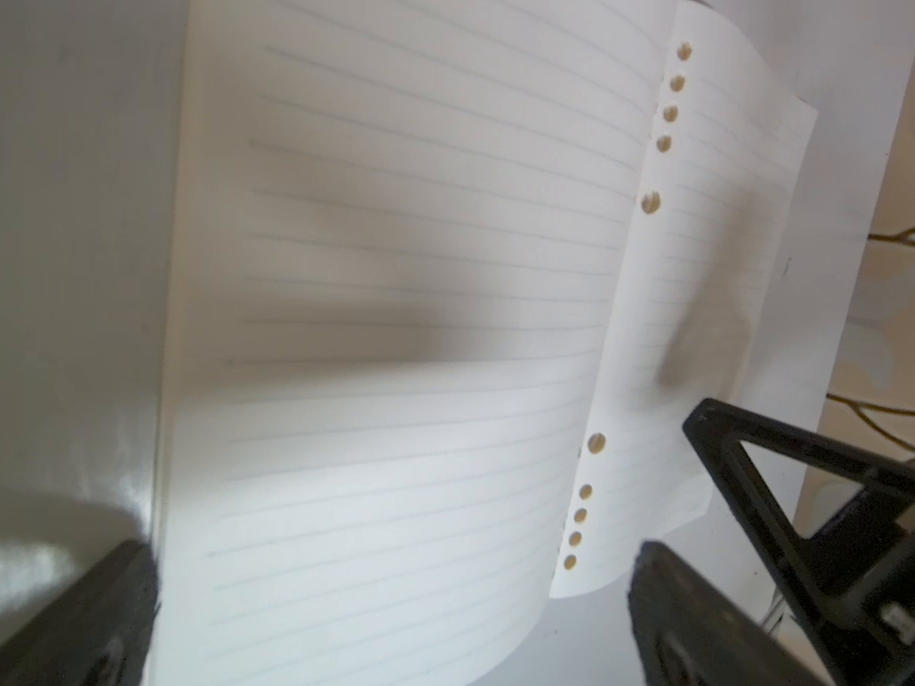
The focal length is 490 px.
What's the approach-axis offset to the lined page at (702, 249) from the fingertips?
Estimated 12.6 centimetres.
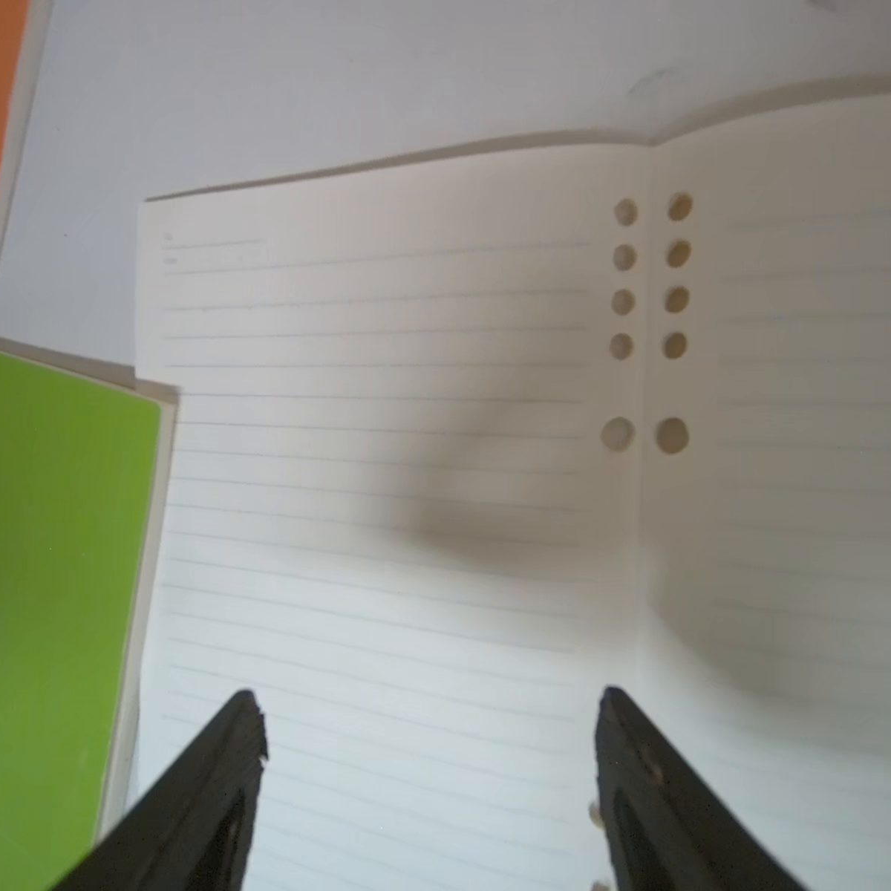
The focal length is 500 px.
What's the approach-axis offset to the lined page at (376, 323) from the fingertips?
Estimated 7.7 centimetres.
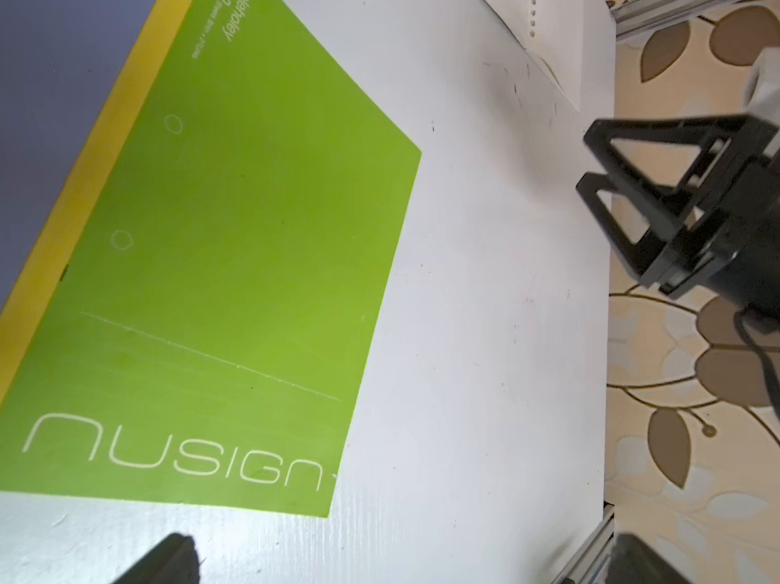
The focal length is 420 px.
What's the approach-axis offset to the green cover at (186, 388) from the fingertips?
Estimated 7.8 centimetres.
